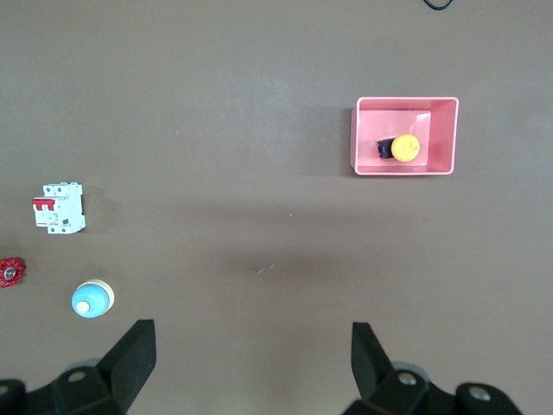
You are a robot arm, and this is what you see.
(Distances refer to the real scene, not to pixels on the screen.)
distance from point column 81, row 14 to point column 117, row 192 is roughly 27.9 cm
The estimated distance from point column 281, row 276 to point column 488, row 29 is 51.5 cm.
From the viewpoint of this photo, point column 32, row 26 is 51.4 cm away.
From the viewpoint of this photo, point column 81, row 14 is 51.1 cm away.
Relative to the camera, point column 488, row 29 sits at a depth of 51.5 cm.
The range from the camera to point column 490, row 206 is 56.3 cm.
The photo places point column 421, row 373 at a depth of 61.5 cm.
